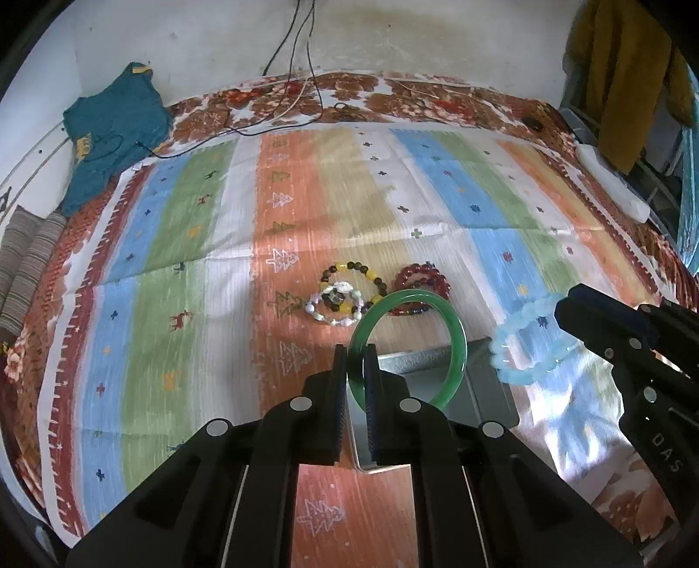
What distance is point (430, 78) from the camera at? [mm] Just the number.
757
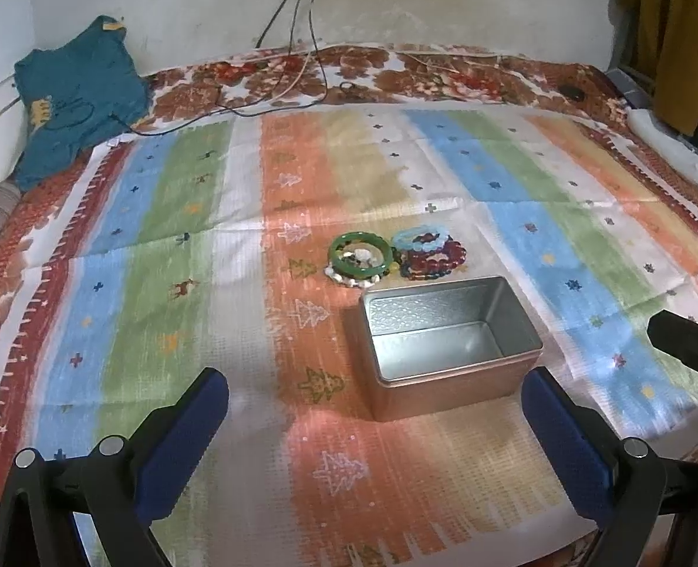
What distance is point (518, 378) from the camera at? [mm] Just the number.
282
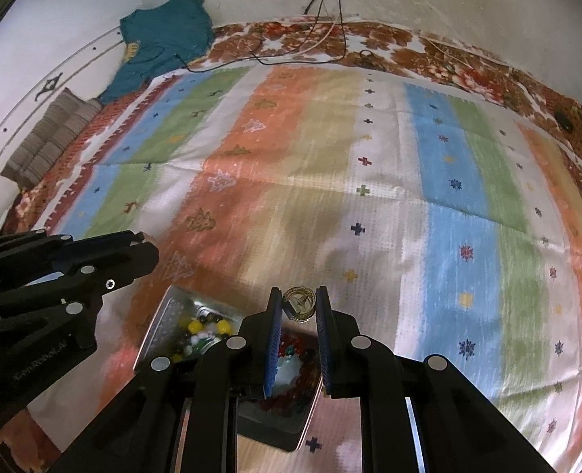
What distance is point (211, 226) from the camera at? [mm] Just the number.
296
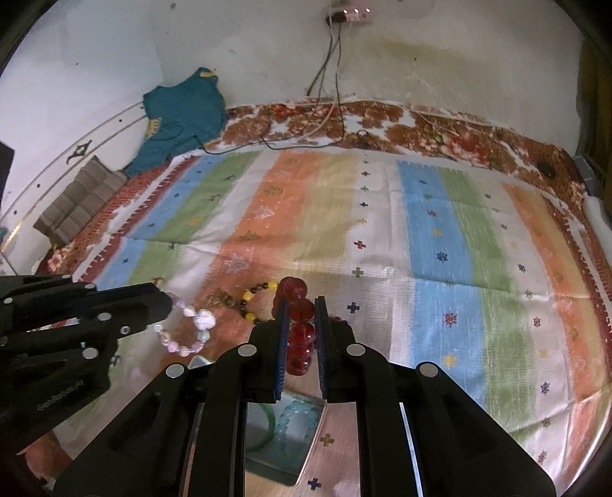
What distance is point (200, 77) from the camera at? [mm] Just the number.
801
